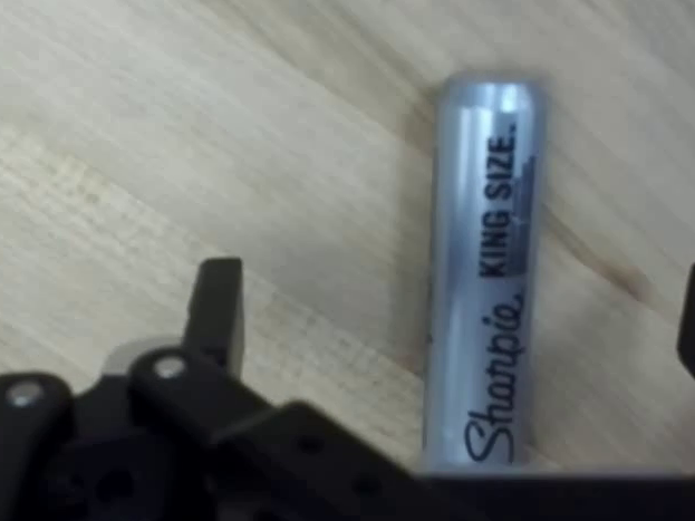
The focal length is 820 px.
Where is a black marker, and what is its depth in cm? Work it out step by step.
Position in the image: (485, 282)
Edges: (432, 270), (534, 275)
Apparent span = sqrt((534 - 432)^2 + (275 - 270)^2) = 102 px
Physical span: about 2.0 cm
Distance = focal length * physical span / apparent span = 820 * 2.0 / 102 = 16.1 cm
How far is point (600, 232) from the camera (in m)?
0.17
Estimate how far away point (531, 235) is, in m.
0.16
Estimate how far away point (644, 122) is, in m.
0.17
